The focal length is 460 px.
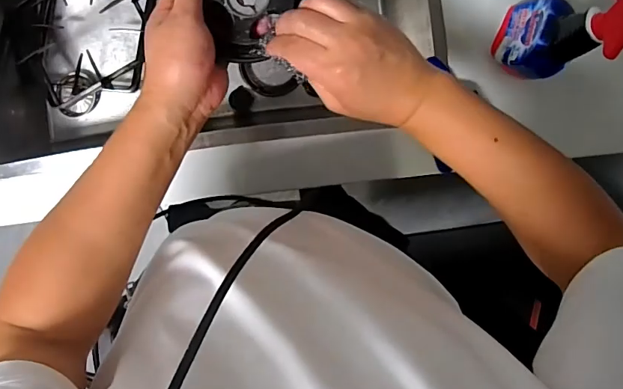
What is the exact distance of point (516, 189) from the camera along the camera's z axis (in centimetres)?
35.6

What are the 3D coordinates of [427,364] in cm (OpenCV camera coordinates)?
(6.7, 9.6, 24.3)

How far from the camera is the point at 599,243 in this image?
12.80 inches

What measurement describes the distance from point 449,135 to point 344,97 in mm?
97

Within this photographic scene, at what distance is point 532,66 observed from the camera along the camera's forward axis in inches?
22.56

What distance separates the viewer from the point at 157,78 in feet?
1.175

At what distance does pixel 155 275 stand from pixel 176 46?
0.200 meters

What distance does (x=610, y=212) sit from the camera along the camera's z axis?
0.325 metres

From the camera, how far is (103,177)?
0.338m

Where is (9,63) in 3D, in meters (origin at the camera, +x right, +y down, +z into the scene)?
(-0.557, -0.248, 0.698)

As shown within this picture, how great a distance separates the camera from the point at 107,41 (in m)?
0.782

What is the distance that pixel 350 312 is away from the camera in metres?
0.285

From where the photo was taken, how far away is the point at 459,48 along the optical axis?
65.3 centimetres

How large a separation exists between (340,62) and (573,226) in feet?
0.763

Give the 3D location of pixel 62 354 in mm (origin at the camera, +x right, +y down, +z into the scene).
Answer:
(-187, 122, 297)
